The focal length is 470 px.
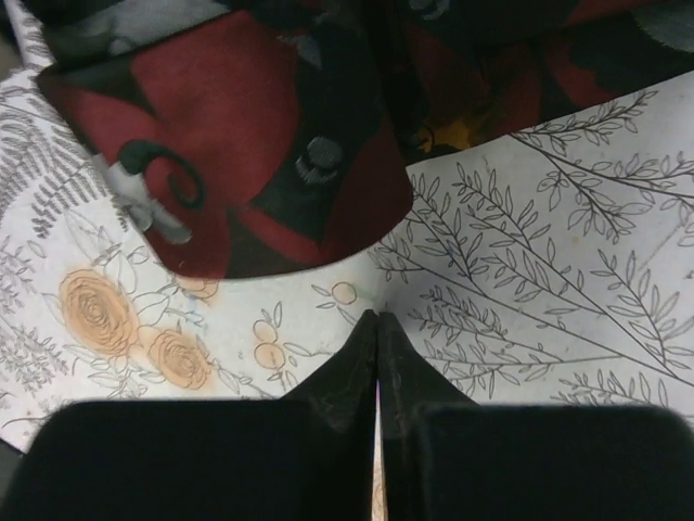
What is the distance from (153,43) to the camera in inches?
3.01

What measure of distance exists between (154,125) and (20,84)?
130mm

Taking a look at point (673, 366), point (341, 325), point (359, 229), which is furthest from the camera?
point (341, 325)

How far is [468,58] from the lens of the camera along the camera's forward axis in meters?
0.101

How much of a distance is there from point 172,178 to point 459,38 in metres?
0.065

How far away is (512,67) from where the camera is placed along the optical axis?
10.7cm

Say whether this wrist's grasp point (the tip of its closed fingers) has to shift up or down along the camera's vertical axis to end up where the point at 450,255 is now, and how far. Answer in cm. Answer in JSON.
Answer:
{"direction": "up", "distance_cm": 2.1}

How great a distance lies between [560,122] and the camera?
4.52 inches

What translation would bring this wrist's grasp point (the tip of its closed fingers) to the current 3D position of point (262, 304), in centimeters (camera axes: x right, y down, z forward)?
(-4.0, -0.5, 1.9)

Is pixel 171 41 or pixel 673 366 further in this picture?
pixel 673 366

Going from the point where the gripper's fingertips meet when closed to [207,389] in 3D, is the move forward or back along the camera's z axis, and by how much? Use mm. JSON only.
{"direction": "forward", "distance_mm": 43}

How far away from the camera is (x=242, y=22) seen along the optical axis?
7.4 cm

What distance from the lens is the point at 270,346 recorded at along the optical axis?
0.568ft

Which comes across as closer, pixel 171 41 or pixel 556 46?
pixel 171 41

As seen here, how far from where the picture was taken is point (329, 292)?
156mm

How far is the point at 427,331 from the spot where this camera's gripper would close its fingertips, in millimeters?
15

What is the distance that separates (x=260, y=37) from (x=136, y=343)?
0.158 meters

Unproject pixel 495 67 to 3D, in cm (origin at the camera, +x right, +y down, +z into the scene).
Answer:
(3.5, -4.5, 10.8)

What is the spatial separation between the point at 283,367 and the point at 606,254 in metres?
0.114

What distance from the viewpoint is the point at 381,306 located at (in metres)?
0.151

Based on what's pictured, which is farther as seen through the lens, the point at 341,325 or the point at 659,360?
the point at 341,325

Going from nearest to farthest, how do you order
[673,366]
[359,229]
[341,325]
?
[359,229]
[673,366]
[341,325]

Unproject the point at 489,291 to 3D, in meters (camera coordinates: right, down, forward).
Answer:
(0.042, 0.009, 0.136)

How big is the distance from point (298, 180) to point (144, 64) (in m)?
0.030

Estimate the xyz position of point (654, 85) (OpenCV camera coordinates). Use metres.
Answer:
(0.072, -0.041, 0.104)

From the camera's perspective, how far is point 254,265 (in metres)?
0.096

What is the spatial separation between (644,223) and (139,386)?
19.9 centimetres
